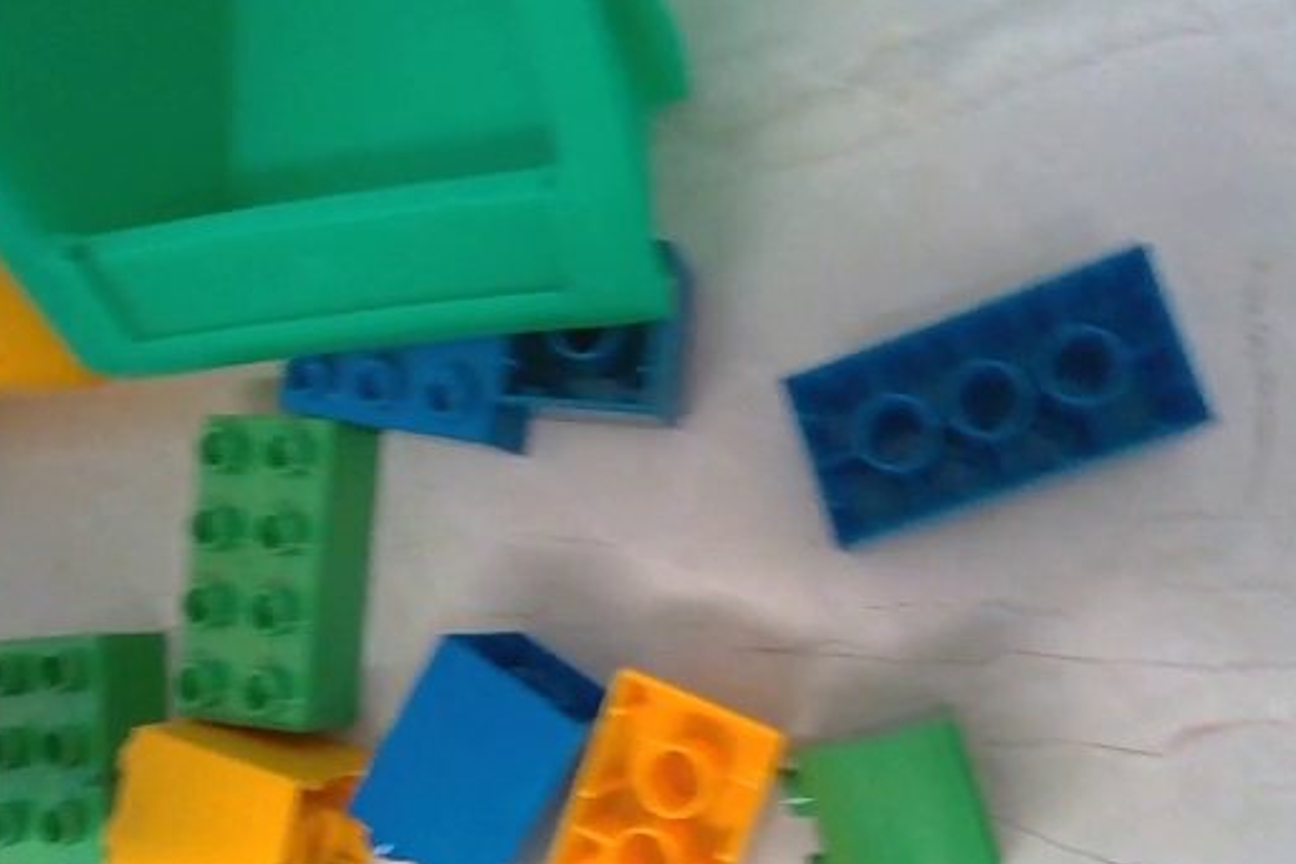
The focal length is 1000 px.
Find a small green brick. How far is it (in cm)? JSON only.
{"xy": [274, 605], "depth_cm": 19.8}
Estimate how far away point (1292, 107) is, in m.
0.178
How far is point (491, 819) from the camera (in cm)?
17.3
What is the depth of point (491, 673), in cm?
17.5
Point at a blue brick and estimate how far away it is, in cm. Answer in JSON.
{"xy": [1049, 380], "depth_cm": 16.4}
